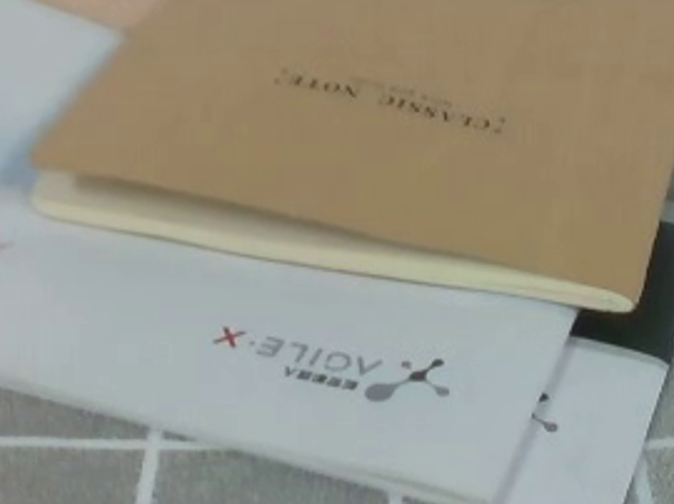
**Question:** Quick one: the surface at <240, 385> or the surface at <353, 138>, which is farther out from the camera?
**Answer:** The surface at <353, 138>.

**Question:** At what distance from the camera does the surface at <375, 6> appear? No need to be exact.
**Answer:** 16 inches.

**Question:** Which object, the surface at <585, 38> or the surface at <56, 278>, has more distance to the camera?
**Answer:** The surface at <585, 38>.

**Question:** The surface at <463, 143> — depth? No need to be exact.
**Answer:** 14 inches.

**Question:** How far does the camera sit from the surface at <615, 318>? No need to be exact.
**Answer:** 13 inches.

